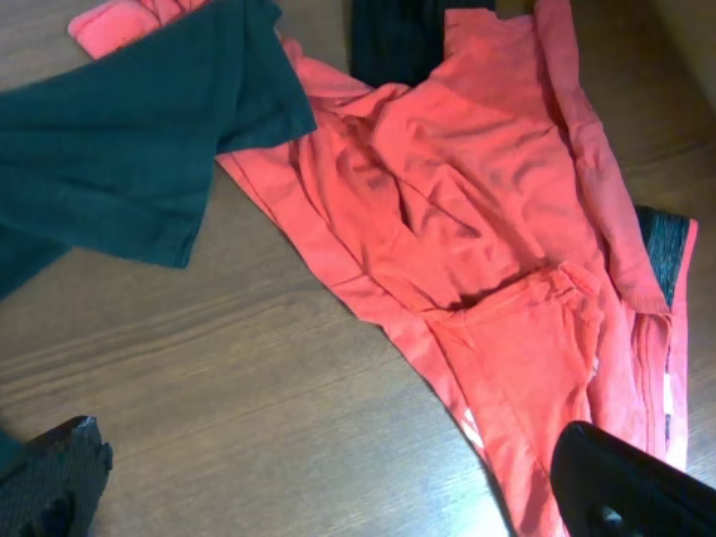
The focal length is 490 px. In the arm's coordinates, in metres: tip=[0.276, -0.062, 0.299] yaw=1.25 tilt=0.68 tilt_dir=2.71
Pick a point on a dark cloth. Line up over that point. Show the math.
Dark cloth: at (42, 169)
Going straight down, the gripper lands at: (296, 402)
Offset right in the picture ≈ -0.215 m
Offset up in the picture ≈ 0.185 m
Picture right, in the arm's axes = (cos(yaw), sin(yaw)) = (cos(1.25), sin(1.25)) = (0.315, 0.949)
Picture up, in the arm's axes = (-sin(yaw), cos(yaw)) = (-0.949, 0.315)
Move = offset right × picture right + offset up × picture up = -0.215 × (0.315, 0.949) + 0.185 × (-0.949, 0.315) = (-0.243, -0.146) m
Goal = tip + move = (0.276, -0.062) + (-0.243, -0.146) = (0.033, -0.208) m
Length of the move = √((-0.243)² + (-0.146)²) = 0.283 m
Lined up before the move (within 0.02 m)? 0.283 ≥ 0.02, so no
